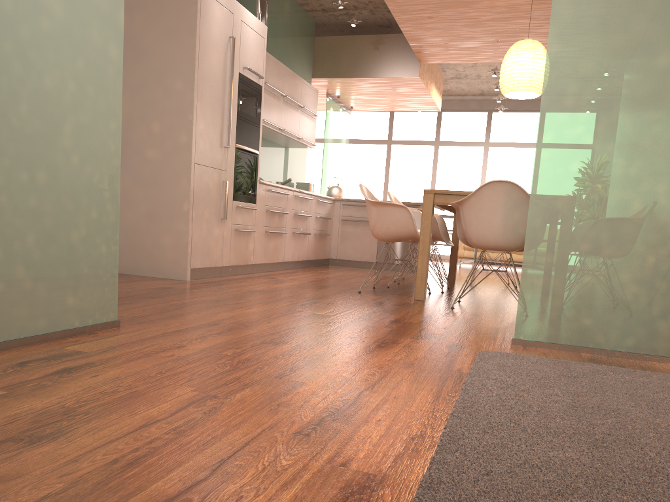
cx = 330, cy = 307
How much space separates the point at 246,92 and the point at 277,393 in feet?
13.4

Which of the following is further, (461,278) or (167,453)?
(461,278)

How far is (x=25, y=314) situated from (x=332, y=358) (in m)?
1.07

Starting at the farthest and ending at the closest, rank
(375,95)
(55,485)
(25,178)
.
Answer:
(375,95)
(25,178)
(55,485)

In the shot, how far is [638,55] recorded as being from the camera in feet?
7.95

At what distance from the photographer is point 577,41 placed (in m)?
2.49

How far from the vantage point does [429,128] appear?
12167 millimetres

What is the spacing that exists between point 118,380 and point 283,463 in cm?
72

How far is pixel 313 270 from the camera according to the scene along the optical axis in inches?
261

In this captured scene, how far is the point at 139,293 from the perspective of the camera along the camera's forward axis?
3534 millimetres

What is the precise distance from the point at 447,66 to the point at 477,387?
9.36m

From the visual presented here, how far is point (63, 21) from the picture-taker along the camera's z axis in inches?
78.7

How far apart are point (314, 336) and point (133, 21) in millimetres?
3285

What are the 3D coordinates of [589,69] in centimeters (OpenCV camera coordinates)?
(112, -102, 249)

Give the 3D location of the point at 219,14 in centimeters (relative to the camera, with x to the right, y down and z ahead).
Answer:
(-87, -229, 451)

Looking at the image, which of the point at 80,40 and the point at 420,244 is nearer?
the point at 80,40

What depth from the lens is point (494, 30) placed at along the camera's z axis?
6.41 m

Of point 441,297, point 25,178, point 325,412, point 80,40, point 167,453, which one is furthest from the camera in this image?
point 441,297

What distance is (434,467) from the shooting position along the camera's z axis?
1.13m

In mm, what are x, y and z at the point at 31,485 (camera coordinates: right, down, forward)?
(-510, 304, 985)

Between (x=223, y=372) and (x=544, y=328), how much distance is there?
1.56 m

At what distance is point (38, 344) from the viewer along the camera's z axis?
202 cm

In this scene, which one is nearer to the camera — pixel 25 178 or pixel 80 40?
pixel 25 178
